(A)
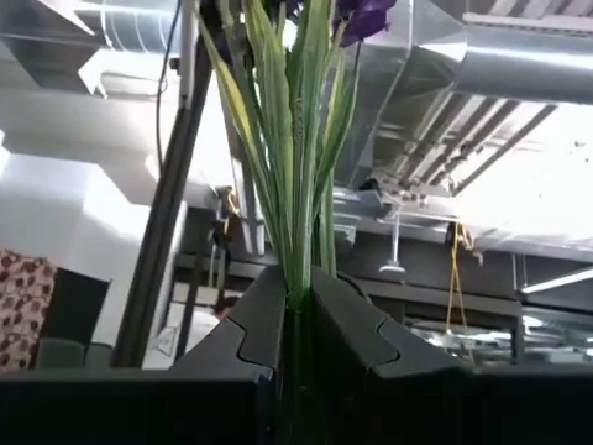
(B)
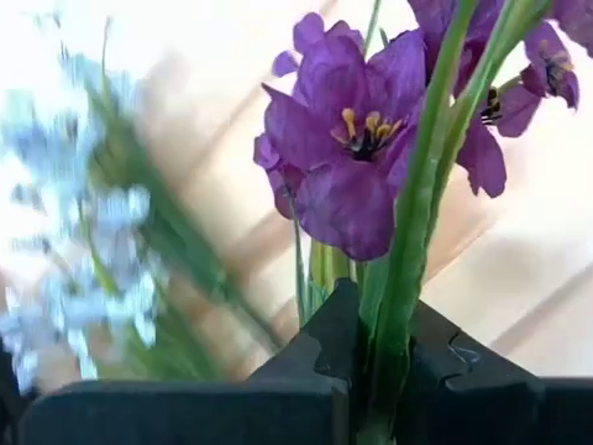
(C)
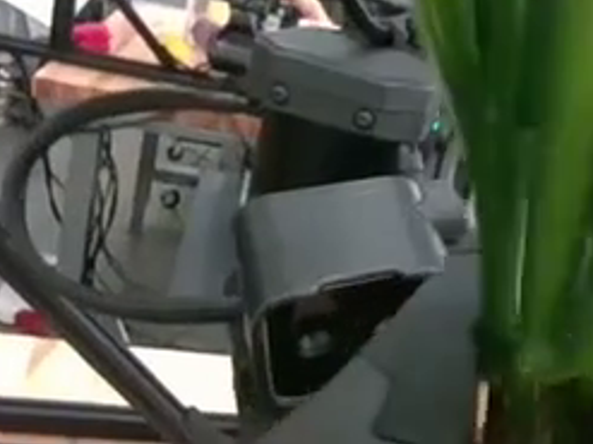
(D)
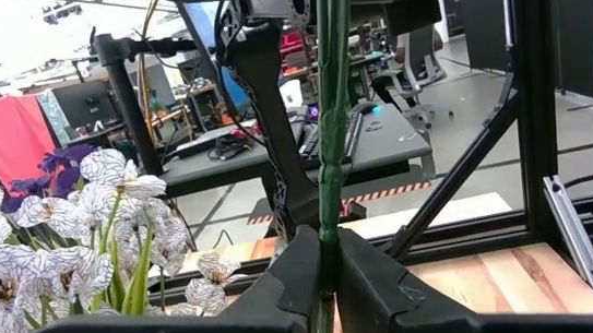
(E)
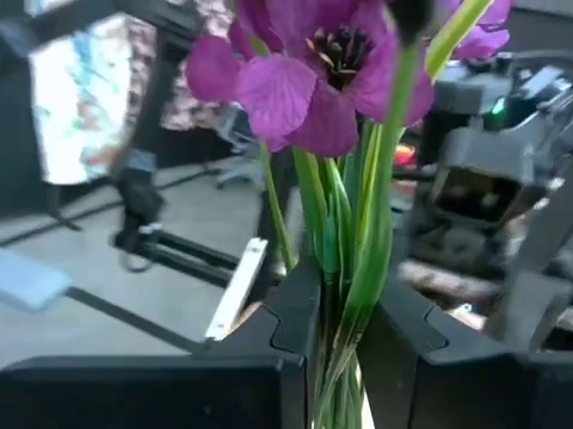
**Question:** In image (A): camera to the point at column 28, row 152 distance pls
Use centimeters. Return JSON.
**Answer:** {"result_cm": 461}

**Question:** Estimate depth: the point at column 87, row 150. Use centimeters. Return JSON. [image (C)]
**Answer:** {"result_cm": 168}

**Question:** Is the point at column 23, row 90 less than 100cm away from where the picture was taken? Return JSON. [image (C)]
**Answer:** {"result": false}

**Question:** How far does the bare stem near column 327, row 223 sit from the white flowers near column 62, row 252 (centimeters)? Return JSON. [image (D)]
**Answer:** {"result_cm": 11}

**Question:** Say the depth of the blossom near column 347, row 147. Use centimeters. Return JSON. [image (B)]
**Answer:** {"result_cm": 9}

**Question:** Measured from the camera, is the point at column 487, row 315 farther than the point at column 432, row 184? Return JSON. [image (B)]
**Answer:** {"result": true}

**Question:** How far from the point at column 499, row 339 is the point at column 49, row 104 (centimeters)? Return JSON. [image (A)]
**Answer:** {"result_cm": 567}

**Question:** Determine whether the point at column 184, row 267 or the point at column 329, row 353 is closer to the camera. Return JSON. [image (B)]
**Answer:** {"result": "point at column 329, row 353"}

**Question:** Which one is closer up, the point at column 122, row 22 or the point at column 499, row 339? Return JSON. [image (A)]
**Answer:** {"result": "point at column 122, row 22"}

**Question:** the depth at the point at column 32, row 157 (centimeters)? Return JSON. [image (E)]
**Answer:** {"result_cm": 225}

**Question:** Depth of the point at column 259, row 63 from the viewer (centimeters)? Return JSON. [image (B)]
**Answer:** {"result_cm": 23}

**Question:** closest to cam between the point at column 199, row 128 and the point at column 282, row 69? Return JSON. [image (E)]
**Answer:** {"result": "point at column 282, row 69"}

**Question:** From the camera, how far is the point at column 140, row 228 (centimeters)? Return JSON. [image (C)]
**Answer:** {"result_cm": 276}

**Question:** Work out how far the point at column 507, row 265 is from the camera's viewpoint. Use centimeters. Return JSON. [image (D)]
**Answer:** {"result_cm": 50}

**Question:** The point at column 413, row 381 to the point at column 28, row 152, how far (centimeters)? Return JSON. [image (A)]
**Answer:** {"result_cm": 570}

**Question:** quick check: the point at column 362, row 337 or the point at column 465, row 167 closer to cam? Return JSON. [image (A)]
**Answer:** {"result": "point at column 362, row 337"}

